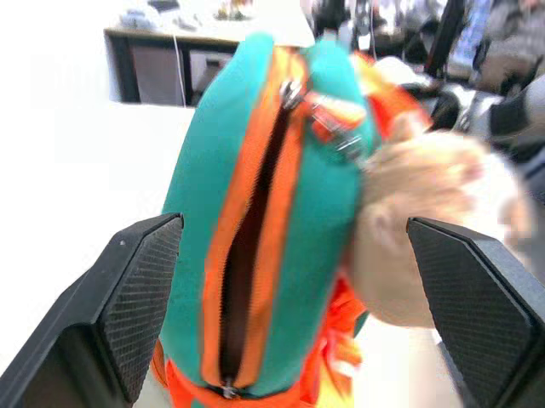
Does the camera see the point at (440, 277) from a shorter distance than the point at (203, 359)?
Yes.
From the camera's point of view, which is nearer: the point at (464, 246) or the point at (217, 229)? Answer in a sentence.
Pretty sure it's the point at (464, 246).
distance camera the point at (543, 110)
Answer in a sentence.
The depth is 32.5 cm.
Can you measure the point at (203, 359) to the point at (138, 319)? Tell me briefly.
Around 9.6 cm.
